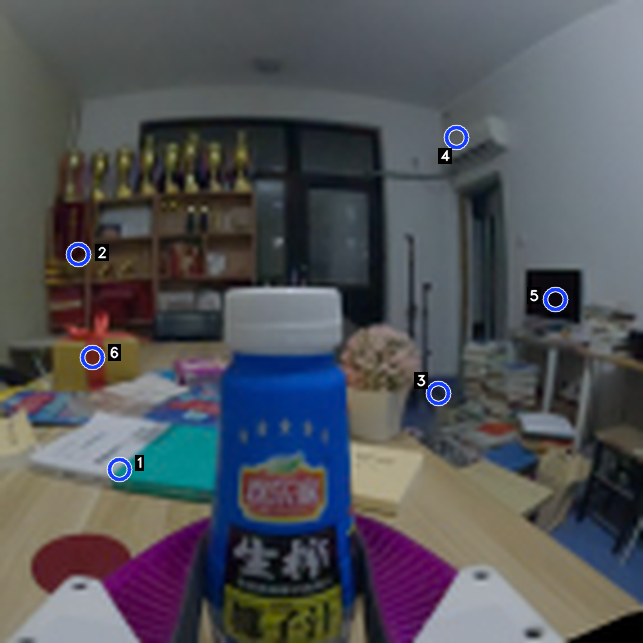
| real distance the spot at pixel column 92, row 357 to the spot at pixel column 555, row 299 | 2.70 metres |
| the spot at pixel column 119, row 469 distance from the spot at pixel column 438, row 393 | 3.69 metres |
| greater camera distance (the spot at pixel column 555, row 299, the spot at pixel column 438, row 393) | The spot at pixel column 438, row 393 |
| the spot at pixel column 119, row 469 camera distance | 0.38 metres |
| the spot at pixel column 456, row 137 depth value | 3.50 metres |
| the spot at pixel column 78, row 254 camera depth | 2.86 metres |
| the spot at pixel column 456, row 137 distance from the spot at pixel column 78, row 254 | 3.71 metres |
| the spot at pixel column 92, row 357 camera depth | 0.74 metres |
